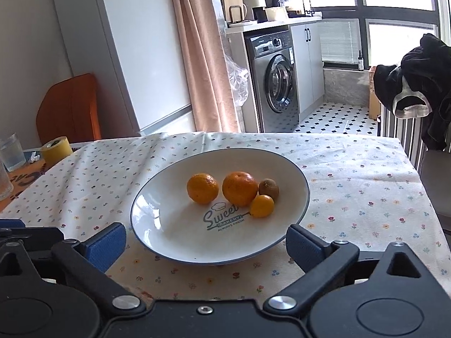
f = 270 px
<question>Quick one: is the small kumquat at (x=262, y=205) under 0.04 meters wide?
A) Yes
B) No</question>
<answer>A) Yes</answer>
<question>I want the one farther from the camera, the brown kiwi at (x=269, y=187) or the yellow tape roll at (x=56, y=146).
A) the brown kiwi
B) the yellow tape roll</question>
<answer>B) the yellow tape roll</answer>
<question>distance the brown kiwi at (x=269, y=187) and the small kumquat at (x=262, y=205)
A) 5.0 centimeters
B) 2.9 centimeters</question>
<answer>B) 2.9 centimeters</answer>
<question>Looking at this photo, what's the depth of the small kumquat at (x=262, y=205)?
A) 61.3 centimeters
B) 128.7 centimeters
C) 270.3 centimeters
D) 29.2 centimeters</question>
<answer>D) 29.2 centimeters</answer>
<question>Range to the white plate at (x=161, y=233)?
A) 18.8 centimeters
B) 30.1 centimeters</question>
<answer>B) 30.1 centimeters</answer>
